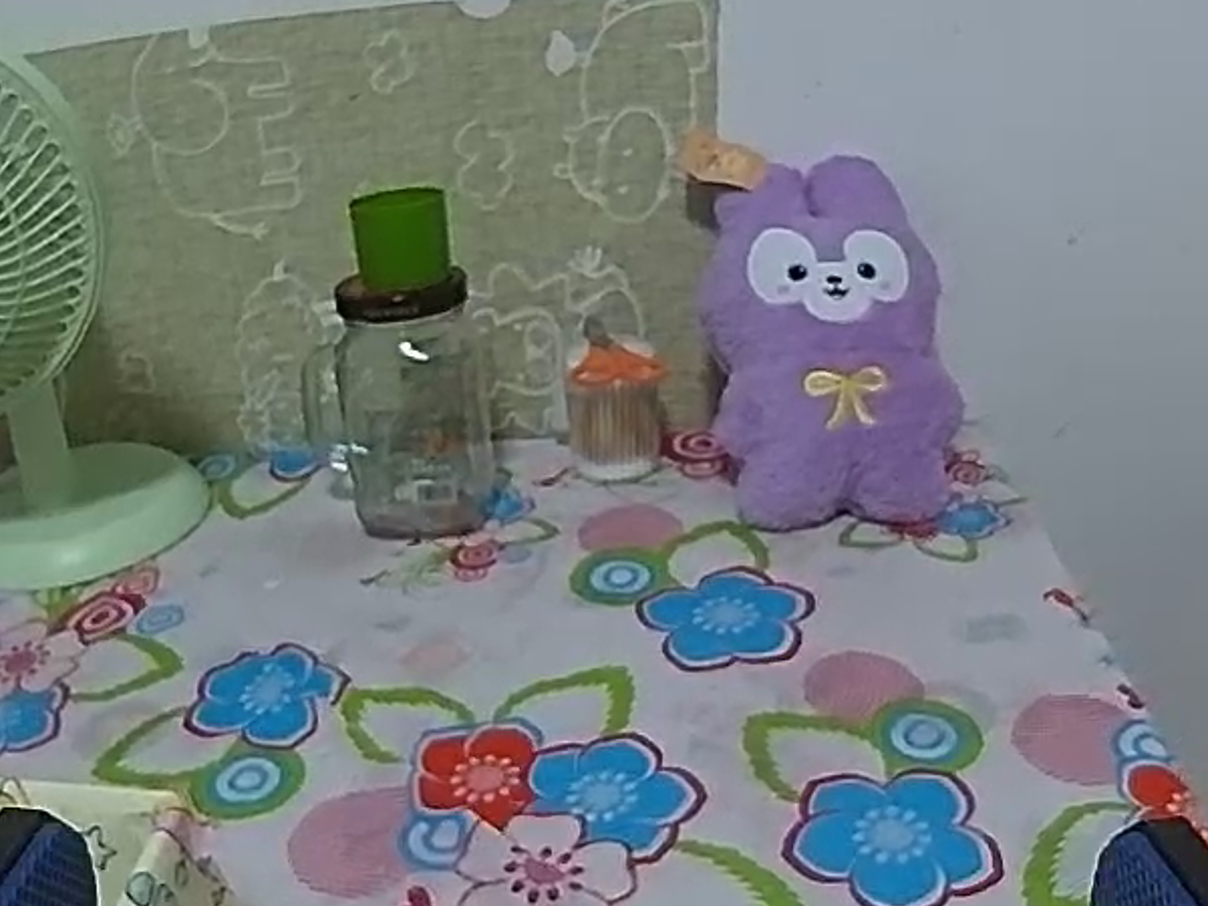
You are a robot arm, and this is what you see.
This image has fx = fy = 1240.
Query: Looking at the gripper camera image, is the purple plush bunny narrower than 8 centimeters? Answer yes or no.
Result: no
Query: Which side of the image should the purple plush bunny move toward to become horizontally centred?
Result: left
